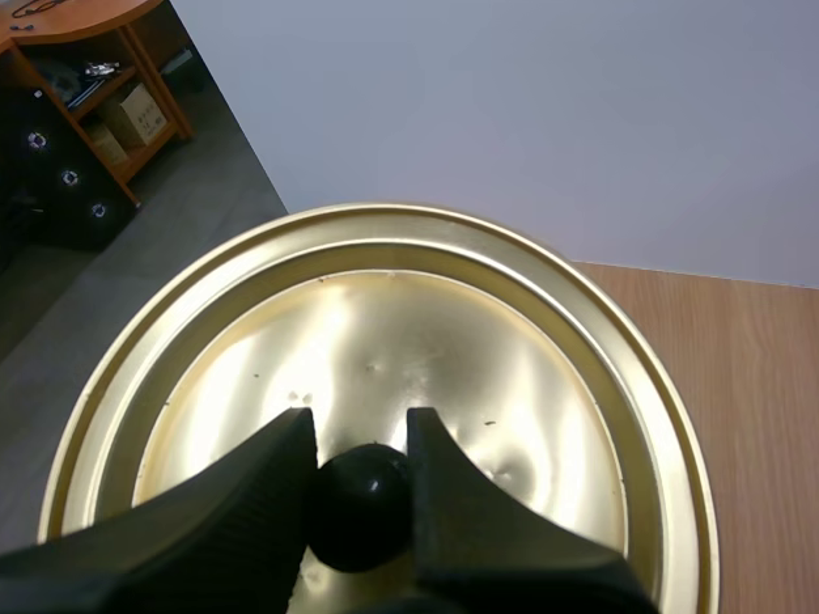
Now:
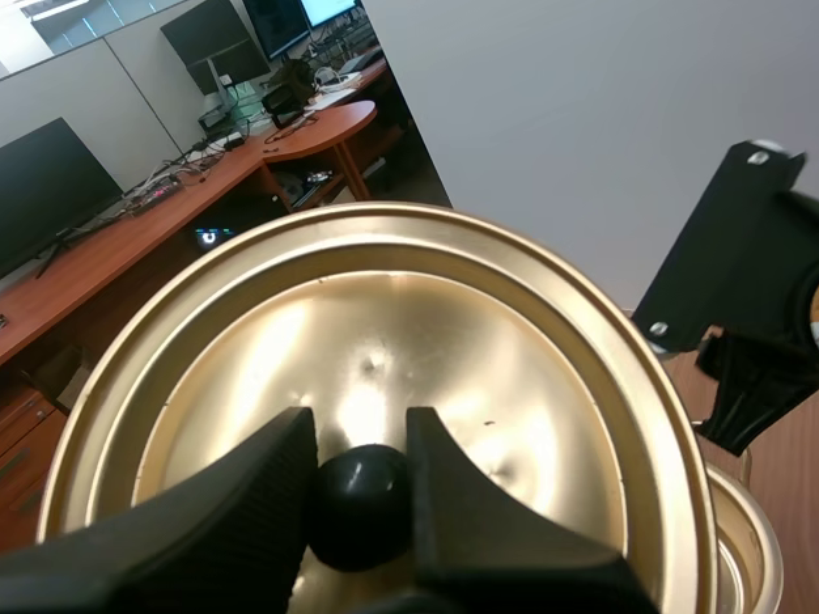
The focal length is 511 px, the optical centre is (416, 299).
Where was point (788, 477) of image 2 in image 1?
hidden
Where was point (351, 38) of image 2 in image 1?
out of view
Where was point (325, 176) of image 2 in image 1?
[110, 68]
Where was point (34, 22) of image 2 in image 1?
out of view
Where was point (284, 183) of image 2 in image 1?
[51, 75]
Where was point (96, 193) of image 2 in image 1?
out of view
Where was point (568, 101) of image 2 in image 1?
[361, 6]
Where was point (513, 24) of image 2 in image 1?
out of view
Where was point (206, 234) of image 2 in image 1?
out of view
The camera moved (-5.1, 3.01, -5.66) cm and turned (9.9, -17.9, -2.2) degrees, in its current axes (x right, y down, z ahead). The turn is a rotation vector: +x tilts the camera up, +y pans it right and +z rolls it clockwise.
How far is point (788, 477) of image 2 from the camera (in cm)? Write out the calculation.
Match in image 1: hidden, so can't triangulate
Depth ≈ 43.5 cm
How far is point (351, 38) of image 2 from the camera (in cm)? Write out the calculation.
Match in image 1: out of view, so can't triangulate
Depth ≈ 299.2 cm
